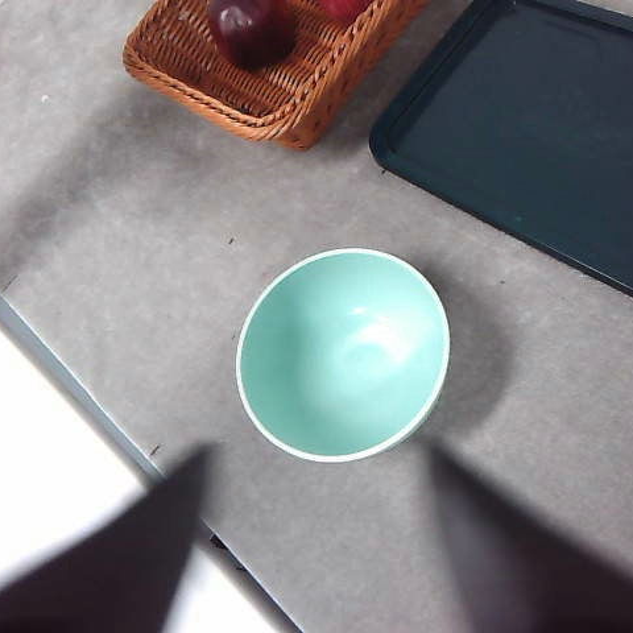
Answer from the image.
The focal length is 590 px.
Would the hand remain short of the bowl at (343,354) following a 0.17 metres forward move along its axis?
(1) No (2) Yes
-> (2) Yes
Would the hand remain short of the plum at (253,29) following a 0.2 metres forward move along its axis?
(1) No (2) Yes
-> (2) Yes
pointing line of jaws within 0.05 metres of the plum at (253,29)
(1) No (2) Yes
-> (1) No
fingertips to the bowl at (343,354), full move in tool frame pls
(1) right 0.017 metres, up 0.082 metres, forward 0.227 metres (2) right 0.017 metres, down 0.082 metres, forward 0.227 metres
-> (2) right 0.017 metres, down 0.082 metres, forward 0.227 metres
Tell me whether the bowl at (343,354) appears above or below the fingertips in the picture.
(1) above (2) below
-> (1) above
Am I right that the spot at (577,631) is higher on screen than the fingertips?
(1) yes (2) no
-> (2) no
